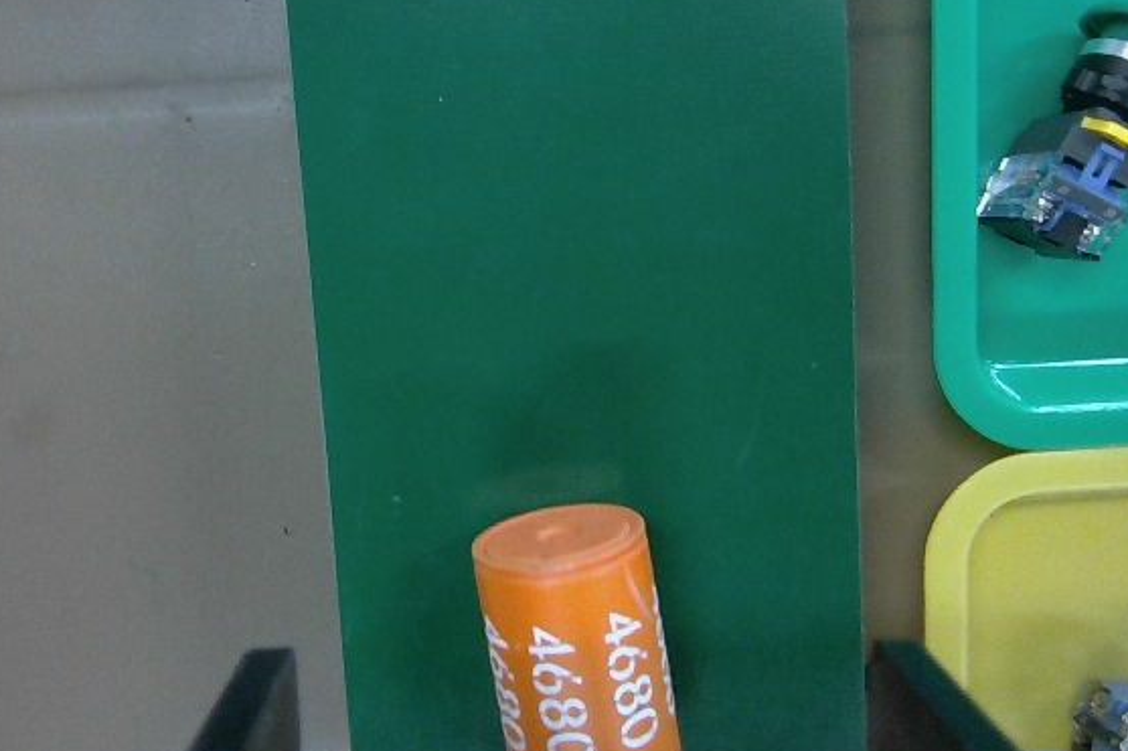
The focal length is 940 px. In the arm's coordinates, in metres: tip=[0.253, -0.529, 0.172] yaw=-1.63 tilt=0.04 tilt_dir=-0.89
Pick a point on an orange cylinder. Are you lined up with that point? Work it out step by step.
Orange cylinder: pixel (566, 571)
Where the gripper would land: (555, 572)
Error right in the image ≈ 0.003 m
Error up in the image ≈ 0.000 m
Image right, in the arm's axes = (cos(yaw), sin(yaw)) = (cos(-1.63), sin(-1.63)) = (-0.059, -0.998)
Image up, in the arm's axes = (-sin(yaw), cos(yaw)) = (0.998, -0.059)
Move = error right · image right + error up · image up = 0.003 · (-0.059, -0.998) + 0.000 · (0.998, -0.059) = (0.000, -0.003) m
Goal = tip + move = (0.253, -0.529) + (0.000, -0.003) = (0.253, -0.532) m
Distance to move = √(0.000² + (-0.003)²) = 0.003 m
Lined up (within 0.02 m)? 0.003 < 0.02, so yes
